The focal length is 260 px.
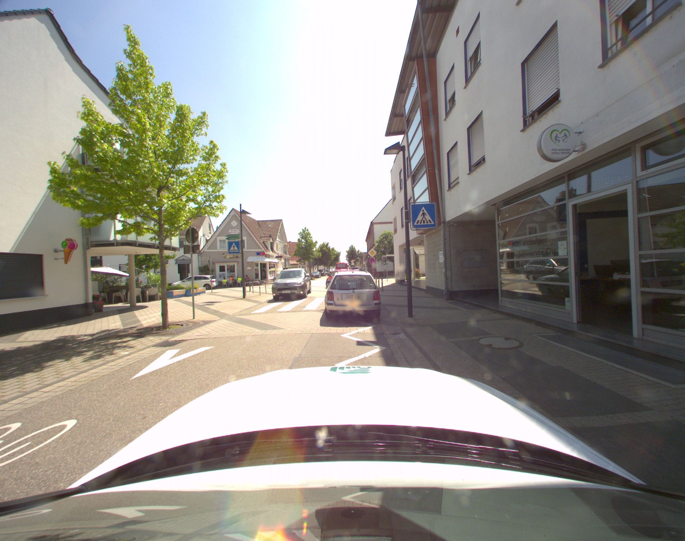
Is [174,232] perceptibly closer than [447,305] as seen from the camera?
Yes

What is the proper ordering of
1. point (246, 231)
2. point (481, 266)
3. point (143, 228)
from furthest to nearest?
point (246, 231) → point (481, 266) → point (143, 228)

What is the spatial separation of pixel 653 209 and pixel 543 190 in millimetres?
2803

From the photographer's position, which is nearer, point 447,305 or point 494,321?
point 494,321

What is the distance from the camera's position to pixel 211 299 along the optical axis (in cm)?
1561

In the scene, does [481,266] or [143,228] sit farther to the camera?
[481,266]

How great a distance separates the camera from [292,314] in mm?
8929

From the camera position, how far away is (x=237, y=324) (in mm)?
7828

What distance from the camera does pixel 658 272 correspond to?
155 inches

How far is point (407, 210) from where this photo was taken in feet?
25.7

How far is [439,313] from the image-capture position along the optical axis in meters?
7.76

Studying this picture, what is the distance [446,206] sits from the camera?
10382mm

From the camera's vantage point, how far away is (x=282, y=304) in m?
11.8

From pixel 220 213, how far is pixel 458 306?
930 cm

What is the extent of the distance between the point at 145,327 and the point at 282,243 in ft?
107

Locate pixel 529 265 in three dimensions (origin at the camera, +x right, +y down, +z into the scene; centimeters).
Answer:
(547, -11, 770)

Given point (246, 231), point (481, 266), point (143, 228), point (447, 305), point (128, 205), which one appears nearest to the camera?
point (128, 205)

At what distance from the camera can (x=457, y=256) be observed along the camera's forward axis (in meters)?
10.5

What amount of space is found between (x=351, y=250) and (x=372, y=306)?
38.5m

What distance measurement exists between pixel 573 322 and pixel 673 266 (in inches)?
70.7

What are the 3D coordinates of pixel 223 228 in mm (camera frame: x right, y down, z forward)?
(-14828, -4820, 30714)

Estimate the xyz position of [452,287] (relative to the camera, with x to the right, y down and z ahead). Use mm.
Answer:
(4287, 736, 10487)

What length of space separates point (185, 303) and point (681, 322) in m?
16.6
